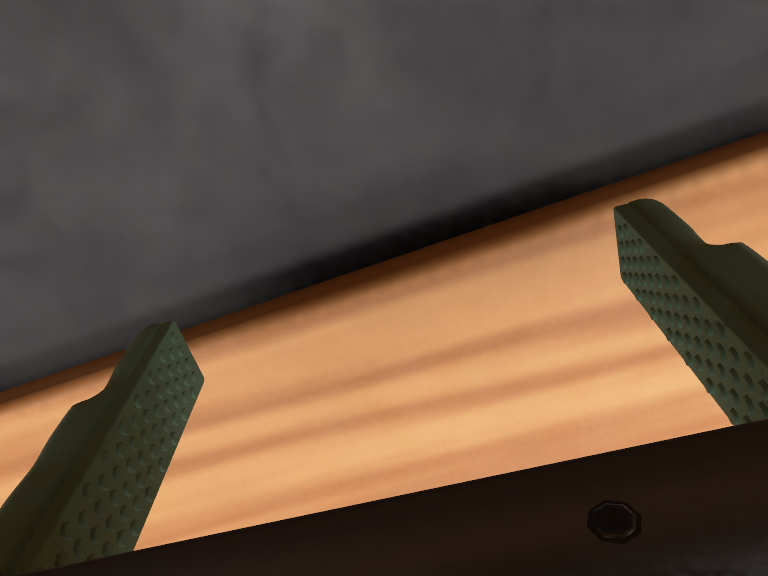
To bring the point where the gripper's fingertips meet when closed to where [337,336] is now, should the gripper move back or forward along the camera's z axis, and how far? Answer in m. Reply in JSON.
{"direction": "forward", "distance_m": 0.038}

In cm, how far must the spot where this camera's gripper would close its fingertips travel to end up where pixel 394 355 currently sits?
4.6

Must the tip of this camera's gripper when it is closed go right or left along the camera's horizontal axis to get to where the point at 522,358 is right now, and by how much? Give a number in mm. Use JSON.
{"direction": "right", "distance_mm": 42}

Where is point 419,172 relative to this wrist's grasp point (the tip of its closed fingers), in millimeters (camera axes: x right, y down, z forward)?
(8, -38, 30)

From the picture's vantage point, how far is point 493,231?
0.600 ft

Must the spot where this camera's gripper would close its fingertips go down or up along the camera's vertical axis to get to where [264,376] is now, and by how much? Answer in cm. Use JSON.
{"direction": "down", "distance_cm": 2.6}

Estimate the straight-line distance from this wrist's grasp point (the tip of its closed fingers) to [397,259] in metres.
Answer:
0.040

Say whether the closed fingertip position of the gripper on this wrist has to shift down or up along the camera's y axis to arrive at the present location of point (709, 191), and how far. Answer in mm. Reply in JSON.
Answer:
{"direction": "up", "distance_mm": 30}

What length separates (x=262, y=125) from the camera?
0.176 m

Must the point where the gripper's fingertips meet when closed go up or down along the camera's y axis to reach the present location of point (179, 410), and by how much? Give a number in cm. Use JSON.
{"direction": "down", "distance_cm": 2.7}

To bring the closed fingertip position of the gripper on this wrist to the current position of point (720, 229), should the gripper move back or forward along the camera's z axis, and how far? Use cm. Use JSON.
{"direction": "forward", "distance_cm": 2.2}

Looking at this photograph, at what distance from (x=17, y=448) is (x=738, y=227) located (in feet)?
0.801

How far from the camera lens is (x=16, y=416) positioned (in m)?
0.205

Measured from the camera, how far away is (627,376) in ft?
0.653

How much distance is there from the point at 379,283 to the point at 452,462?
7.6 centimetres

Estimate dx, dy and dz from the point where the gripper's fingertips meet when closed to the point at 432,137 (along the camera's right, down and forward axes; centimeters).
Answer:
(1.2, -4.7, 2.5)

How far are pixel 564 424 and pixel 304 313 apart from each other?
97 mm

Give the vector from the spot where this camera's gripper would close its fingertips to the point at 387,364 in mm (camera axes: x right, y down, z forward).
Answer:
(-1, 22, 43)

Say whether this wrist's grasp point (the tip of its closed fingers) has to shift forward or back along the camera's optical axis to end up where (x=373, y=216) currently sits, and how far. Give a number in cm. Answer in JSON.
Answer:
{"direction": "forward", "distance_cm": 3.7}

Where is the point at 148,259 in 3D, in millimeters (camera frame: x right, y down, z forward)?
(-76, -9, 196)
